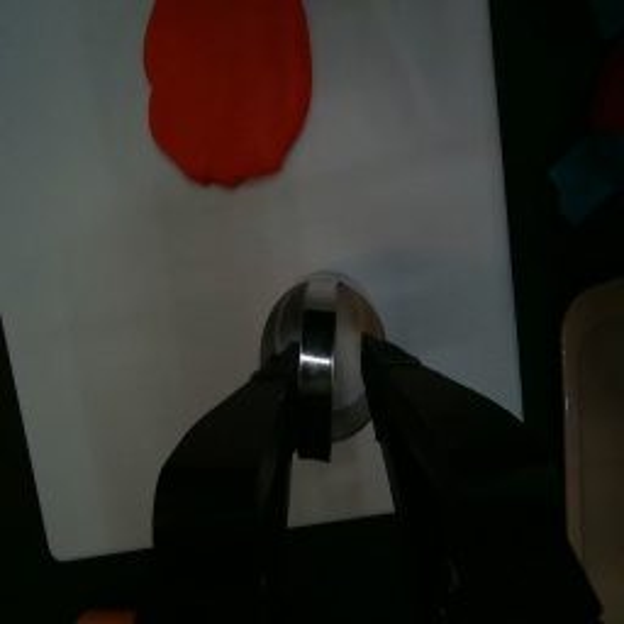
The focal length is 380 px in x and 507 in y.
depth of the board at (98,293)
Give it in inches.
Approx. 8.1 in

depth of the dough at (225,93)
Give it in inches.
Approx. 7.2 in

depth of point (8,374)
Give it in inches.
Approx. 8.5 in

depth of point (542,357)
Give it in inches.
Approx. 7.4 in

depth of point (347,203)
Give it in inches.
Approx. 7.4 in

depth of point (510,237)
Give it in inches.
Approx. 7.2 in

